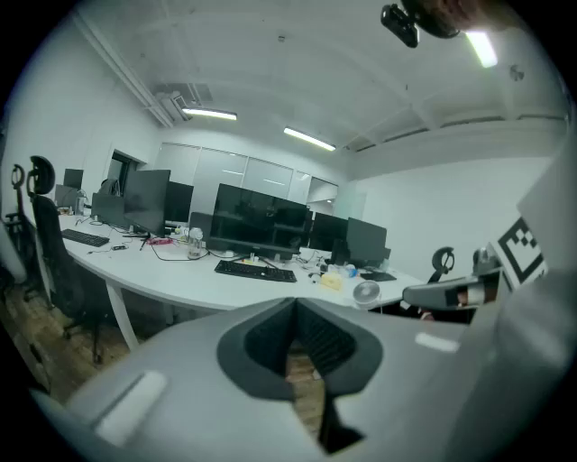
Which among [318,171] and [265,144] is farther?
[318,171]

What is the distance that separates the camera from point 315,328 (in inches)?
3.16

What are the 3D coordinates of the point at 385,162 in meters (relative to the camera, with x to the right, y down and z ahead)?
(2.287, -1.659, 2.749)

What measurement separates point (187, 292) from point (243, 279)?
0.903 feet

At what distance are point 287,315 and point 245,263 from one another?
2.672ft

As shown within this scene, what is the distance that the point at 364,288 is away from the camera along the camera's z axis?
56.4 centimetres

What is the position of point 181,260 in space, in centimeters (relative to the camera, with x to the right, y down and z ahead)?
(-60.9, 16.5, 62.0)

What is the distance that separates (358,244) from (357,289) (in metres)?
0.645

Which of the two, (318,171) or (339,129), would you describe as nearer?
(339,129)

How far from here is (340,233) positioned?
140.8 centimetres

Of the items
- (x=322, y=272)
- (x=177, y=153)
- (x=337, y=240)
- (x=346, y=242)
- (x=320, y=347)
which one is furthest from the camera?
(x=177, y=153)

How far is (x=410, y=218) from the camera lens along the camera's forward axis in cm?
202.7

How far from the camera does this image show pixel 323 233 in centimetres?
135.7

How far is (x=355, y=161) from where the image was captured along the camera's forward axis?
3.771 meters

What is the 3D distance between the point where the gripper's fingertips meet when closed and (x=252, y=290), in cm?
53.8

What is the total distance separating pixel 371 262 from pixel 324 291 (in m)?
0.952

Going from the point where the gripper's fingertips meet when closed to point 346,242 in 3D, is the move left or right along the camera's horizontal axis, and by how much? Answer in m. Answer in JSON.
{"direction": "right", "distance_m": 0.448}

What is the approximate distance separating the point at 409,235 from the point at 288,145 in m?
3.508

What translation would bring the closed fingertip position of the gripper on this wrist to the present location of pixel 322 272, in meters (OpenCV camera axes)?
(0.197, 0.230, 0.779)

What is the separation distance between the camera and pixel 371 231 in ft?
3.994

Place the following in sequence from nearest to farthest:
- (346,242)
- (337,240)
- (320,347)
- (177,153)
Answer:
(320,347) < (346,242) < (337,240) < (177,153)

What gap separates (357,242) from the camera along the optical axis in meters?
1.135

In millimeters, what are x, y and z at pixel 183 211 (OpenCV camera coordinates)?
(-1053, -182, 1107)

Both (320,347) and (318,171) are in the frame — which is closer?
(320,347)

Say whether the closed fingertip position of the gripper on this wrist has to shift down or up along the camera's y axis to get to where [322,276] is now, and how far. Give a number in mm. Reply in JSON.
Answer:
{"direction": "down", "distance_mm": 225}

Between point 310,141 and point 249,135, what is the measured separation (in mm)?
1590

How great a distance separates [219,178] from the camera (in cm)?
292.0
